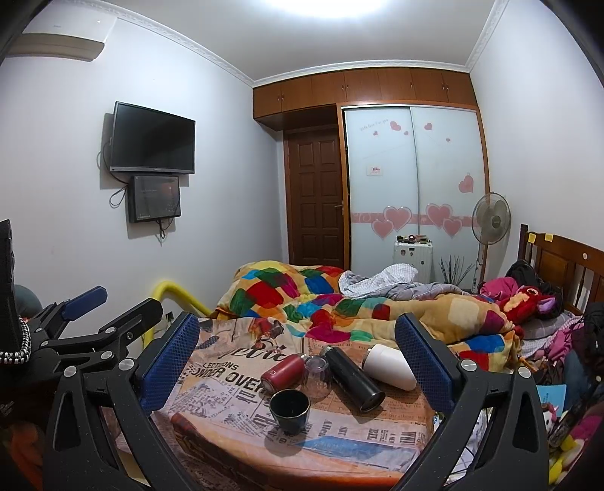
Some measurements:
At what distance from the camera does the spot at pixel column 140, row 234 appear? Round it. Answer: ~50in
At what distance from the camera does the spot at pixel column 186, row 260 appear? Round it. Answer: ~66in
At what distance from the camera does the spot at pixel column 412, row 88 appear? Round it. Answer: ~69in
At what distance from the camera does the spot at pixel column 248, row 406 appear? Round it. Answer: ~17in
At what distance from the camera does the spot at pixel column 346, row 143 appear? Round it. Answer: ~86in
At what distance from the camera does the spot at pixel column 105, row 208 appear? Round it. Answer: ~40in
